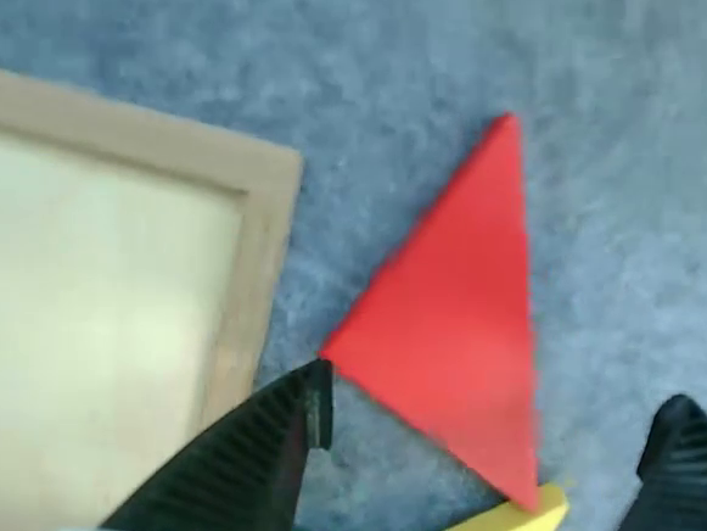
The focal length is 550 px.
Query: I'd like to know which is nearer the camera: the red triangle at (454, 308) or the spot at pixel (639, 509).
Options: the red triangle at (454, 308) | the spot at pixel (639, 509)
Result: the spot at pixel (639, 509)
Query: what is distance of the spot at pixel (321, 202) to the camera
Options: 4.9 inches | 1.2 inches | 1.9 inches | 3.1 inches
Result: 4.9 inches
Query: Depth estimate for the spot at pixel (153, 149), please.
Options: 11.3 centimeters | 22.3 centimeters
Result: 11.3 centimeters
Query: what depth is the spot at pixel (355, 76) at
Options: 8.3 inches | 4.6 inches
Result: 4.6 inches
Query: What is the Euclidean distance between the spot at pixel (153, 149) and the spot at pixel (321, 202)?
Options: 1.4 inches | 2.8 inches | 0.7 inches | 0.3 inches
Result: 1.4 inches
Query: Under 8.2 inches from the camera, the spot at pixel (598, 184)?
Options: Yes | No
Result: Yes
